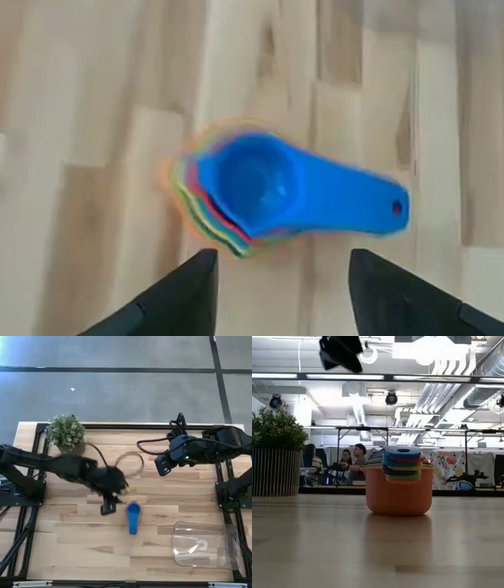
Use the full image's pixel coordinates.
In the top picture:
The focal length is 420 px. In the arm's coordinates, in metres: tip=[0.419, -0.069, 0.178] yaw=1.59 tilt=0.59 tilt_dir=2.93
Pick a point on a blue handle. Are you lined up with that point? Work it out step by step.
Blue handle: pixel (358, 207)
Going straight down, the gripper lands at: (225, 284)
Gap right in the image ≈ 0.075 m
Gap up in the image ≈ 0.046 m
Image right, in the arm's axes = (cos(yaw), sin(yaw)) = (cos(1.59), sin(1.59)) = (-0.019, 1.000)
Image up, in the arm's axes = (-sin(yaw), cos(yaw)) = (-1.000, -0.019)
Move = gap right · image right + gap up · image up = 0.075 · (-0.019, 1.000) + 0.046 · (-1.000, -0.019) = (-0.047, 0.074) m
New position = tip + move = (0.419, -0.069) + (-0.047, 0.074) = (0.372, 0.005) m
Length of the move = √((-0.047)² + 0.074²) = 0.088 m
Lined up (within 0.02 m)? 0.088 ≥ 0.02, so no
